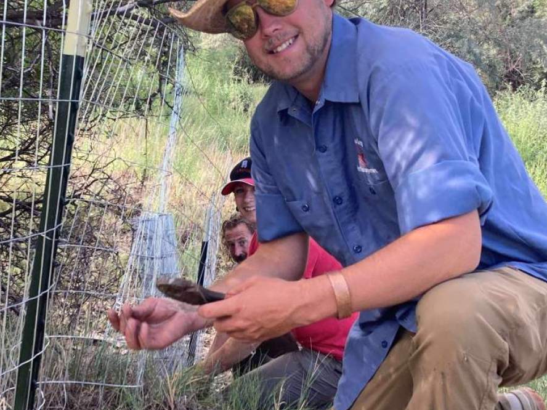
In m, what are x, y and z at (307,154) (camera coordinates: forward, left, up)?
(2.51, -0.11, 0.16)

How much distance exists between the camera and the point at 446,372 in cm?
194

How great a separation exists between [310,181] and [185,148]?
4799mm

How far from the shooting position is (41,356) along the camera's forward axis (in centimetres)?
249

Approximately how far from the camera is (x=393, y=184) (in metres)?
2.08

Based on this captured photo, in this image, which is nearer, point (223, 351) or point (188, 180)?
point (223, 351)

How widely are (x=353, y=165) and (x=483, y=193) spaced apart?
51 centimetres

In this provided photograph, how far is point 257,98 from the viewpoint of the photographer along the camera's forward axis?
12.4 meters

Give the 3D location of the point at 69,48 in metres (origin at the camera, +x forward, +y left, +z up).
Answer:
(2.32, 0.60, 0.46)

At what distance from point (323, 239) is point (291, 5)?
30.2 inches

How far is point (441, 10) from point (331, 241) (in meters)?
13.0

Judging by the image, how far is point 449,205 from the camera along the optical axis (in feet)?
6.28

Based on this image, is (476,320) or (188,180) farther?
(188,180)

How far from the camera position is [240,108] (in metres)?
11.4

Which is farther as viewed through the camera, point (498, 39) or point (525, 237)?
point (498, 39)

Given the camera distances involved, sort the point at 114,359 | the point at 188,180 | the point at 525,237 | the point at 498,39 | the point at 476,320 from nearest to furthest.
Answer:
the point at 476,320
the point at 525,237
the point at 114,359
the point at 188,180
the point at 498,39

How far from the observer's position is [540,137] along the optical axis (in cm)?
1106

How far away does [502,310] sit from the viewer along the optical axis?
2006mm

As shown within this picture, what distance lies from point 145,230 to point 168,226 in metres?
0.42

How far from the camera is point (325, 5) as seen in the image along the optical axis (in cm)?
240

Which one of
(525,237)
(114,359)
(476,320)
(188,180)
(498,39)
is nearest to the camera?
(476,320)

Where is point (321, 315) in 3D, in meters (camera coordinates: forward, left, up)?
(1.93, -0.12, -0.27)

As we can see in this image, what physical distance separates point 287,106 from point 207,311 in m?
0.83
